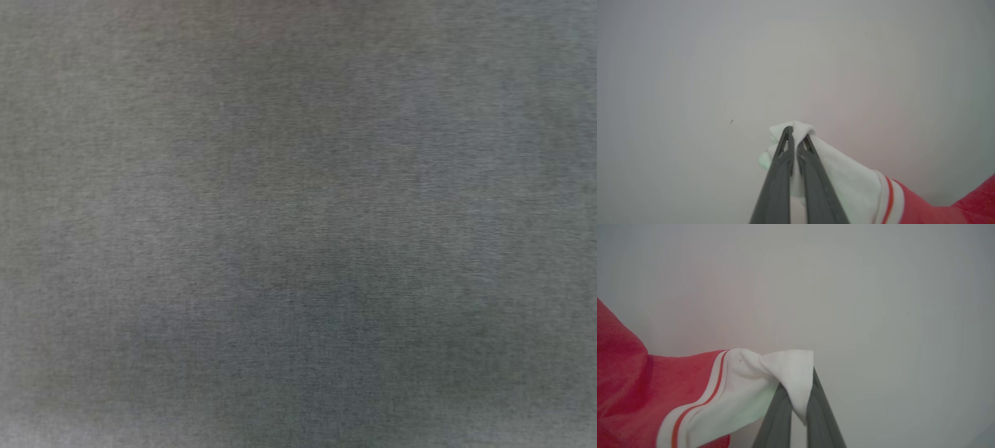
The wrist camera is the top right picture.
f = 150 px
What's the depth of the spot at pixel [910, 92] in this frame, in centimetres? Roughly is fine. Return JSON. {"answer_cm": 27}
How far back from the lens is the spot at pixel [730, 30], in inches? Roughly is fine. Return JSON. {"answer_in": 11}
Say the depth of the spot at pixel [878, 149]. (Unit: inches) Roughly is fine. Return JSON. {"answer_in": 11}
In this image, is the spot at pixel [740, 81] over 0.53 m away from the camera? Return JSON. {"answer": false}
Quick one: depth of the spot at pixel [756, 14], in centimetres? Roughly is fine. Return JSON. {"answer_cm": 28}
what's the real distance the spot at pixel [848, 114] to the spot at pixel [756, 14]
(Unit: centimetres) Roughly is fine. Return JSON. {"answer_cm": 25}
